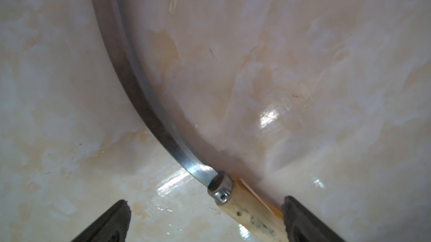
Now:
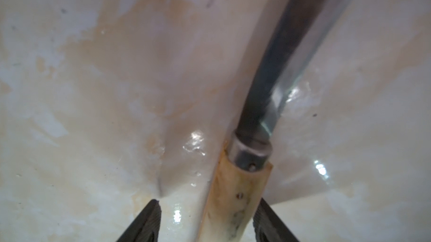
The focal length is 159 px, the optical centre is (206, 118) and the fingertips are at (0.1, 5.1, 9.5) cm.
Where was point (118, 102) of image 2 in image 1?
[112, 186]
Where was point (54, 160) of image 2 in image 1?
[65, 231]
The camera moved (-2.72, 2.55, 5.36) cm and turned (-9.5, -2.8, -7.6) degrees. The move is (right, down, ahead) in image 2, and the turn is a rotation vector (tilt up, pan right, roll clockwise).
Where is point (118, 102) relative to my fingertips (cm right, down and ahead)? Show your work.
Same point in image 1: (112, 186)
Lens distortion: small, but non-square pixels can throw off triangulation
Depth ≈ 7.6 cm
Right of the camera = (x - centre x) × depth / focal length = (118 - 206) × 7.6 / 159 = -4.2 cm
Down from the camera = (y - centre y) × depth / focal length = (102 - 118) × 7.6 / 159 = -0.8 cm
From the fingertips = (right, down, depth) - fingertips = (-4.2, -0.8, 7.6) - (0.1, 5.1, 9.5) = (-4.3, -5.9, -1.9) cm
Would the fingertips close on that exact spot? no
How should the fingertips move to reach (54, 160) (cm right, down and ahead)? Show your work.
Same point in image 1: (65, 231)
Lens distortion: small
Corrected for the turn = (65, 231) rotated by (9.5, 2.8, 7.6) degrees = (79, 176)
Parallax in x = 79 - 54 = 25 px
Pixels from centre = 79 - 206 = -127 px
Depth = (focal length × move right - pixels from centre × move ahead) / parallax = (159 × (-2.72) - (-127) × 5.36) / 25 = (-432.48 - (-680.72)) / 25 = 248.24 / 25 = 9.9 cm
Right of the camera ≈ -9.5 cm
Down from the camera ≈ 2.5 cm
From the fingertips = (right, down, depth) - fingertips = (-9.5, 2.5, 9.9) - (0.1, 5.1, 9.5) = (-9.6, -2.6, 0.4) cm
Would the fingertips close on that exact spot? no
